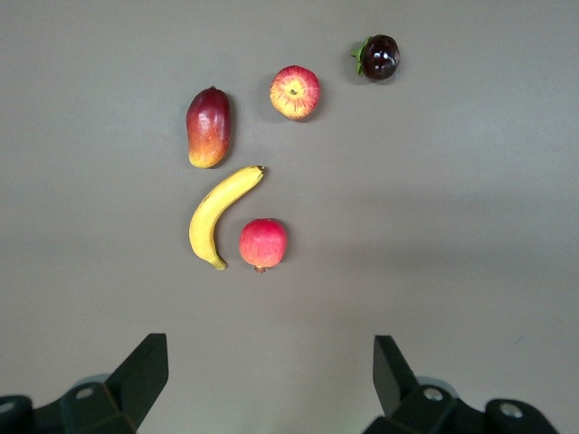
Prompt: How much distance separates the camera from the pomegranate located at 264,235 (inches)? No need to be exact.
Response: 21 inches

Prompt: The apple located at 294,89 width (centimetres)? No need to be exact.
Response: 7 centimetres

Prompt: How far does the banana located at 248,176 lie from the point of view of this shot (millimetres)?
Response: 556 millimetres

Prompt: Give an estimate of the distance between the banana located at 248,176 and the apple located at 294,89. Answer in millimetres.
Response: 149 millimetres

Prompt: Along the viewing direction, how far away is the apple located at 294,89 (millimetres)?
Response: 501 millimetres

